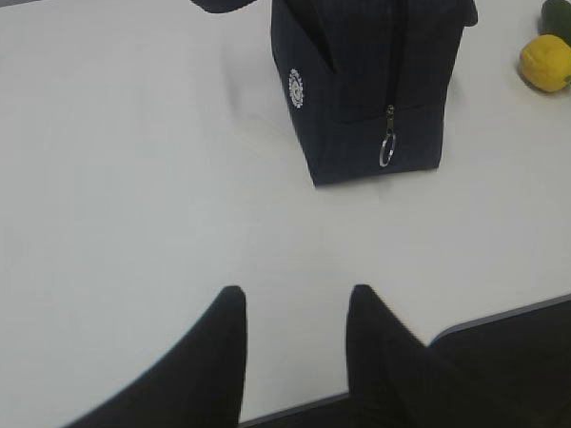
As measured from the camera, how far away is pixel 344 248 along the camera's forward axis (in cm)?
38.1

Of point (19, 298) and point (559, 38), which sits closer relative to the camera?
point (19, 298)

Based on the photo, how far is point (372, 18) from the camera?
0.29m

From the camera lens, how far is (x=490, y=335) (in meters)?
0.34

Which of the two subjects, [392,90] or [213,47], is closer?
[392,90]

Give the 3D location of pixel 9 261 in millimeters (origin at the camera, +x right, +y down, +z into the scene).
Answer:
(-220, 37, 381)

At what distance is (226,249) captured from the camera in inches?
15.10

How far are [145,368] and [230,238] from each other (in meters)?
0.12

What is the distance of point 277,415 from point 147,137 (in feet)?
0.93

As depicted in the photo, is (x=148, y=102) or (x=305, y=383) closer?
(x=305, y=383)

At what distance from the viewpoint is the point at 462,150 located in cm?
43.8

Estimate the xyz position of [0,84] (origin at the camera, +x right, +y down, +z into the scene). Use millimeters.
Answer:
(-307, -140, 506)

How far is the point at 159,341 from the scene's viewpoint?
1.119 ft

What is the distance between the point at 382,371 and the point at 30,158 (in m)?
0.45

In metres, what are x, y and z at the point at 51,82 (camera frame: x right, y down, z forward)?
(-0.252, -0.142, 0.506)

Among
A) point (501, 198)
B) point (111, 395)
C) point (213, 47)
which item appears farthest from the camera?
point (213, 47)

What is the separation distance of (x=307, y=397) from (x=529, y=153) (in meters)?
0.30

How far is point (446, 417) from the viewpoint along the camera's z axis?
0.07 m

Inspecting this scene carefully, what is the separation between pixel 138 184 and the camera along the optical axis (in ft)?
1.39

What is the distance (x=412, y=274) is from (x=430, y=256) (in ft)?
0.08

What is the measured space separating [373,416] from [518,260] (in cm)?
32.5

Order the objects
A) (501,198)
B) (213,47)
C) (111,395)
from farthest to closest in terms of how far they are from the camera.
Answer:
(213,47), (501,198), (111,395)

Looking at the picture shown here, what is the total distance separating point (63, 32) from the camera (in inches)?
21.97
